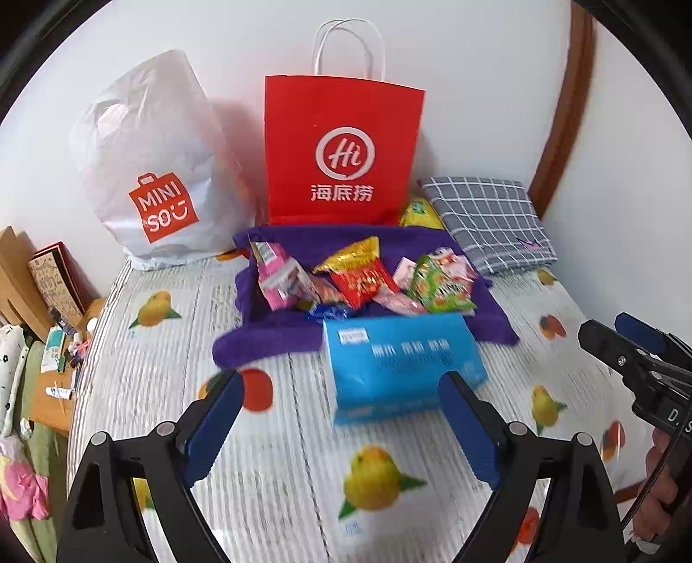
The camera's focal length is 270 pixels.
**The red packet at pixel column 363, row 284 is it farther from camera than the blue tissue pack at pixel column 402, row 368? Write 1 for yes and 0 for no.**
1

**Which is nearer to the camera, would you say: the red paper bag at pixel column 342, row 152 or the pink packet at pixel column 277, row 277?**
the pink packet

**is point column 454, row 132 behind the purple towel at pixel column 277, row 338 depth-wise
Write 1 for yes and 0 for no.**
1

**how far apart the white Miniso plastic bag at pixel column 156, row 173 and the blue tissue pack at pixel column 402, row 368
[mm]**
around 366 mm

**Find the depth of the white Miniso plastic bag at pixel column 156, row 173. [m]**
around 0.251 m

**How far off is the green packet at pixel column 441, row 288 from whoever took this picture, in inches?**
around 11.7 in

